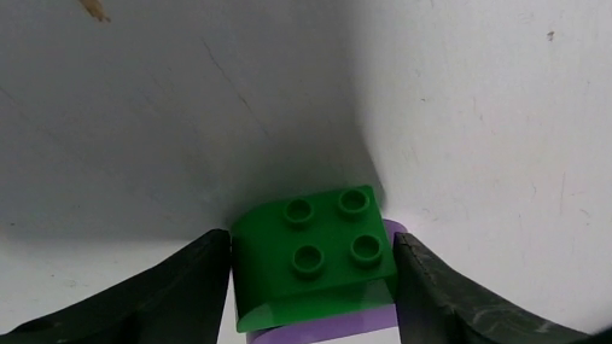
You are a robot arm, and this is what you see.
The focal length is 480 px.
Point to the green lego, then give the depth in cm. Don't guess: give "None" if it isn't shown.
[312, 256], 13.0 cm
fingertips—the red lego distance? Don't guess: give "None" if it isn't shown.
None
